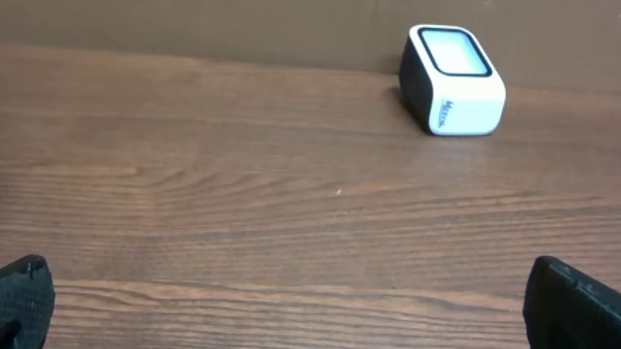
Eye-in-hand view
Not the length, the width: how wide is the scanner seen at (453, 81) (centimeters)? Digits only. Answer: 11.6
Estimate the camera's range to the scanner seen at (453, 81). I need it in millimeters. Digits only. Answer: 482
